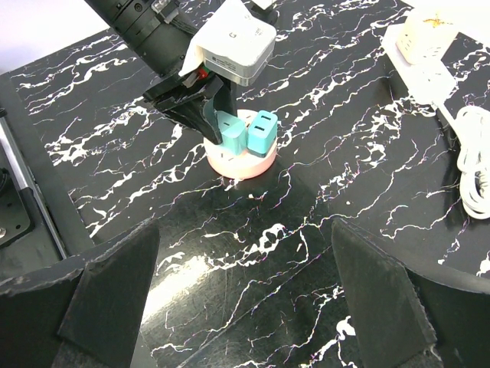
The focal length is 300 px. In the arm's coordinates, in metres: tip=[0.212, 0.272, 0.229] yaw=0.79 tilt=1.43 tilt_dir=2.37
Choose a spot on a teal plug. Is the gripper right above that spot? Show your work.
Teal plug: at (262, 130)
Spot straight below the gripper: (256, 307)
Gap right in the image ~ 0.014 m
Gap up in the image ~ 0.181 m
Image right, in the arm's axes = (cos(yaw), sin(yaw)) = (cos(0.79), sin(0.79)) = (0.704, 0.710)
Image up, in the arm's axes = (-sin(yaw), cos(yaw)) = (-0.710, 0.704)
Move = gap right * image right + gap up * image up = 0.014 * (0.704, 0.710) + 0.181 * (-0.710, 0.704) = (-0.119, 0.137) m
Target = tip + move = (0.212, 0.272) + (-0.119, 0.137) = (0.093, 0.409) m
Distance to move = sqrt((-0.119)**2 + 0.137**2) = 0.181 m
Lined up (within 0.02 m)? 0.181 >= 0.02, so no
